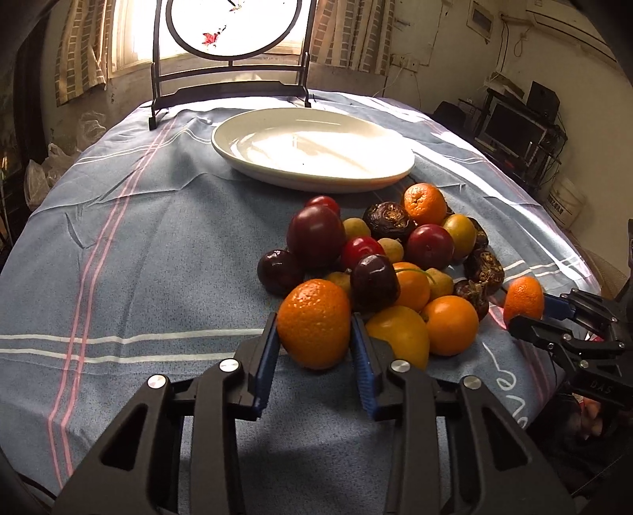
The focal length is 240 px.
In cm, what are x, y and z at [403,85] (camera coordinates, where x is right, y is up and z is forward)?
(52.7, 102.8, 109.4)

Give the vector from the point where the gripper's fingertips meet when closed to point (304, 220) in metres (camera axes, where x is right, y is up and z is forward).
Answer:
(-0.005, 0.059, 0.019)

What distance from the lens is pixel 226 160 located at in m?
0.211

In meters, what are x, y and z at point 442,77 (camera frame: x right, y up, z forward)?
(0.822, 1.167, 1.056)

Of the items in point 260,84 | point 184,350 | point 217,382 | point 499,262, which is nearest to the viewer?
point 217,382

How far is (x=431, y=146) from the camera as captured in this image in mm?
443

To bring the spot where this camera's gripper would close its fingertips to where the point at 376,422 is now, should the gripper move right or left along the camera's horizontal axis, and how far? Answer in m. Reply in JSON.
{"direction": "right", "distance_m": 0.029}

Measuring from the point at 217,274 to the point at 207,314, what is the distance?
32 mm

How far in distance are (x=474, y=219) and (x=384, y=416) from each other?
0.229m

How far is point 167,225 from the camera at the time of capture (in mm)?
180

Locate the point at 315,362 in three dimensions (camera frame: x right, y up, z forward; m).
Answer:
(0.001, -0.045, 0.101)

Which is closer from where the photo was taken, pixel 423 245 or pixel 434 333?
pixel 434 333

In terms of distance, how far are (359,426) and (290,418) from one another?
32mm

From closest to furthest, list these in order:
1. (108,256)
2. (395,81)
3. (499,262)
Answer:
1. (108,256)
2. (499,262)
3. (395,81)

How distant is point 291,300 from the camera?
0.107 metres

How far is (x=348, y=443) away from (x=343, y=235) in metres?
0.121

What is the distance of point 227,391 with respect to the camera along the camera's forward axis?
6.7 cm

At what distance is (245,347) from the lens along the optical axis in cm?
9.1

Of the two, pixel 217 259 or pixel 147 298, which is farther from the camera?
pixel 217 259

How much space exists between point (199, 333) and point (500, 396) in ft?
0.610

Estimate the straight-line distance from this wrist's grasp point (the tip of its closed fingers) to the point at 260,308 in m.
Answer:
0.035

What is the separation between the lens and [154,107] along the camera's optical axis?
34.9 centimetres

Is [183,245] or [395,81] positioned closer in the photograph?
[183,245]

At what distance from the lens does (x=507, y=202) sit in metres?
0.335

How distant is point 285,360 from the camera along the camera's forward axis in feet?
0.393

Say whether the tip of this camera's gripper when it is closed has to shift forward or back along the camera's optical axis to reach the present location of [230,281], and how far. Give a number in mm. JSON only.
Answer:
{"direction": "forward", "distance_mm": 22}

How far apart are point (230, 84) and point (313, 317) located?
0.562 metres
